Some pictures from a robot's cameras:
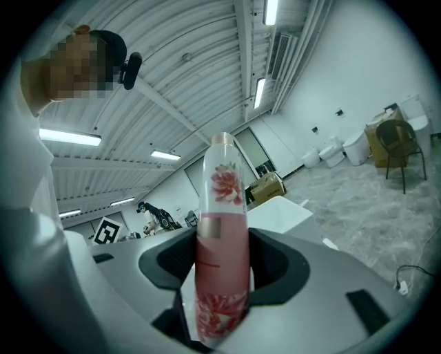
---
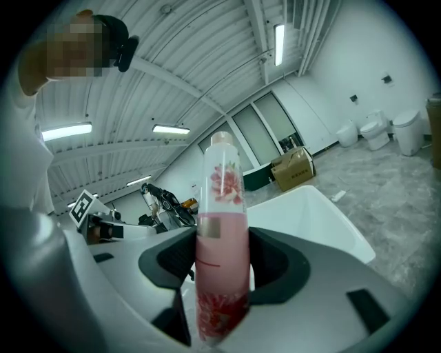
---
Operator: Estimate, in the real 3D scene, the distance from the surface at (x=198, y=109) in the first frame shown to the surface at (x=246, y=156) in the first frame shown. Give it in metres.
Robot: Around 2.65 m.
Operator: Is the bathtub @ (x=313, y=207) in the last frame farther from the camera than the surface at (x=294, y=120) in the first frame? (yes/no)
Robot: No.
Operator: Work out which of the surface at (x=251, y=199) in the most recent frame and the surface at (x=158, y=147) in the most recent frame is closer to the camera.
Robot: The surface at (x=251, y=199) in the most recent frame.
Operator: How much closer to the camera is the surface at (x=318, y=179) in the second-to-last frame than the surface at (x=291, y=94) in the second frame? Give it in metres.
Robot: 0.58 m.
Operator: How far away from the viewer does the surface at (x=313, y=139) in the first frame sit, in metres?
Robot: Around 2.84 m.
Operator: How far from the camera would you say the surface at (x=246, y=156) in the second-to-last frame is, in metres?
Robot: Around 4.25 m.
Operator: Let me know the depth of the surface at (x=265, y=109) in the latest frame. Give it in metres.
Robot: Around 3.14 m.
